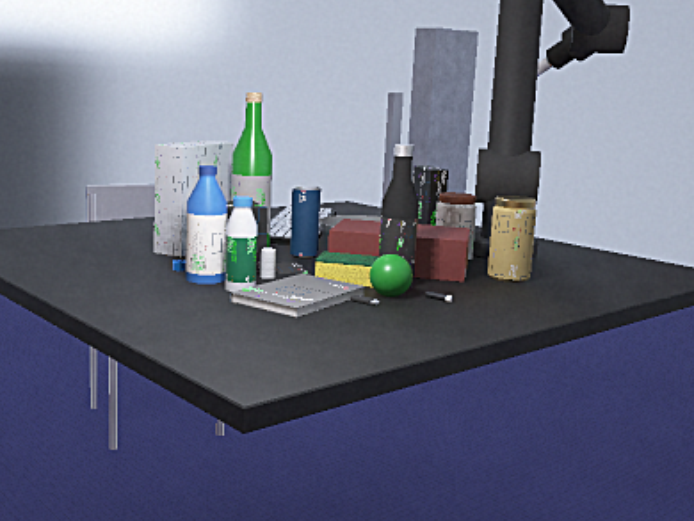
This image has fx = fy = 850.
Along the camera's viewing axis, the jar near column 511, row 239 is 1.46 metres out.
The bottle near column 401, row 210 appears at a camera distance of 1.35 metres.
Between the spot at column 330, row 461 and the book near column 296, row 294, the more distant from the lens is the spot at column 330, row 461.
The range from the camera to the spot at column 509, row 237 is 1.46 metres.
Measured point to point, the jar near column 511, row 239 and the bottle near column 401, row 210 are 0.22 metres apart.
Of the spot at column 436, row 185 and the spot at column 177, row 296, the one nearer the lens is the spot at column 177, row 296.
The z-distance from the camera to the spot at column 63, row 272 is 1.37 metres.
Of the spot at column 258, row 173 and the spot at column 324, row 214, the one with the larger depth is the spot at column 324, row 214.
